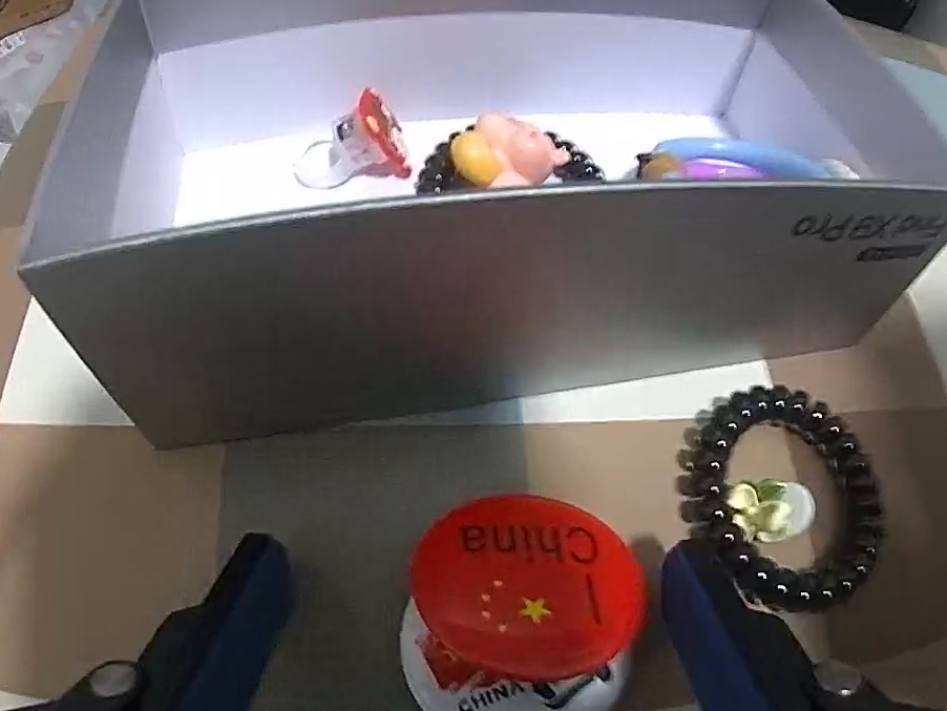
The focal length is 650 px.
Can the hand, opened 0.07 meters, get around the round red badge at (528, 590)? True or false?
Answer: True.
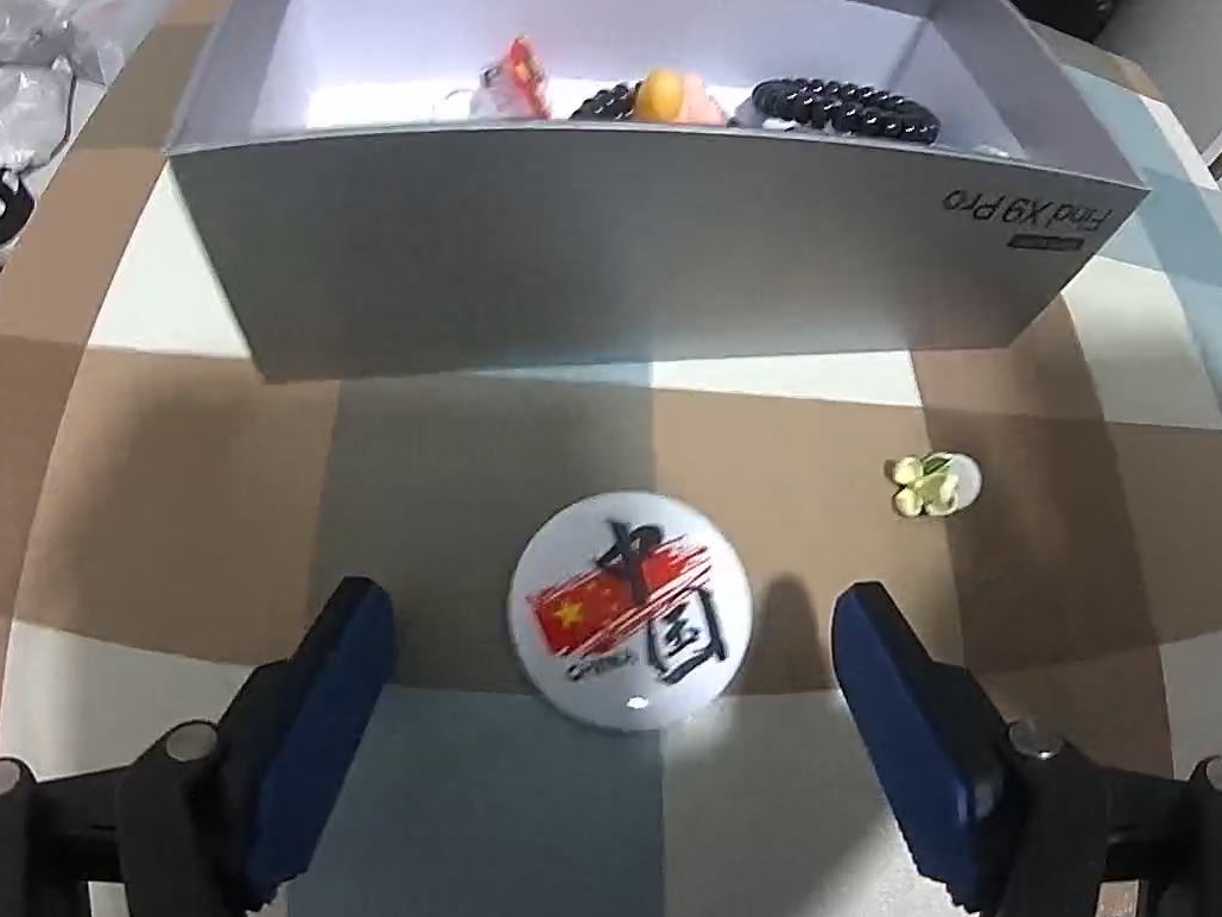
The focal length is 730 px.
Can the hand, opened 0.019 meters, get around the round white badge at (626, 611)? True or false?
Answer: False.
